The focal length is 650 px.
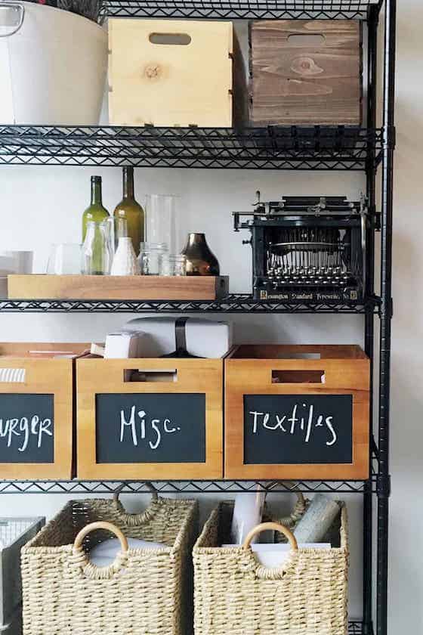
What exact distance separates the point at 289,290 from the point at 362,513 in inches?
30.7

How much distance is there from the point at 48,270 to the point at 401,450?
3.70 ft

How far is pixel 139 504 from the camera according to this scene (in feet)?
6.28

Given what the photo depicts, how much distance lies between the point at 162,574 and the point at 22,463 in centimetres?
41

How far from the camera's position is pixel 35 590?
4.92 feet

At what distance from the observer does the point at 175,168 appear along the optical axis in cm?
187

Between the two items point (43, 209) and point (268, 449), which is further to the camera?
point (43, 209)

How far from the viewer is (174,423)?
4.98 feet

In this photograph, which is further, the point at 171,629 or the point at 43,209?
the point at 43,209

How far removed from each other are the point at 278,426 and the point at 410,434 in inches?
23.3

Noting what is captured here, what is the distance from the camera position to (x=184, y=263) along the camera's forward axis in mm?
1605

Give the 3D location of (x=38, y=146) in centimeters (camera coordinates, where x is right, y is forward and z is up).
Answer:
(-46, 173, 45)

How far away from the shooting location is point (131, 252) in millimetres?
1586

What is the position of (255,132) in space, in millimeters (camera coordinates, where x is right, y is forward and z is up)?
(103, 1520, 430)

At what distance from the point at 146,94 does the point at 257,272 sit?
49 cm

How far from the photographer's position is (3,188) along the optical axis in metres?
1.88

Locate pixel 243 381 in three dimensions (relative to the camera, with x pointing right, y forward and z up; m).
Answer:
(0.07, 1.51, -0.15)

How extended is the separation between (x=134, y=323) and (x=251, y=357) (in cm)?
34

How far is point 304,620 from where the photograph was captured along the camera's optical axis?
148 centimetres

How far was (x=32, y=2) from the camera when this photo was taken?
1.45 m
